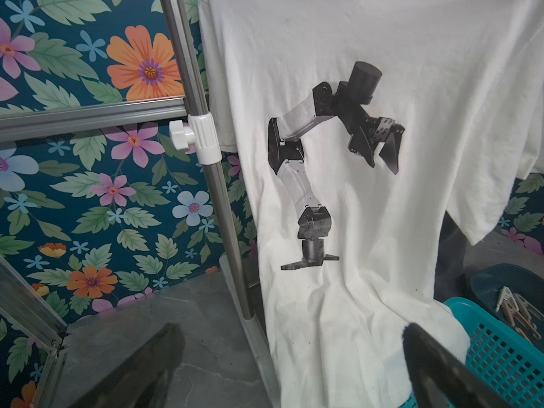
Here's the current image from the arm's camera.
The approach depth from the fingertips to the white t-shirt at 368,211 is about 11.9 inches.
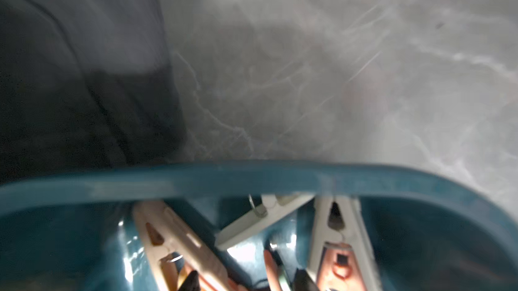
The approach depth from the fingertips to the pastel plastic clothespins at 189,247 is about 0.4 inches.
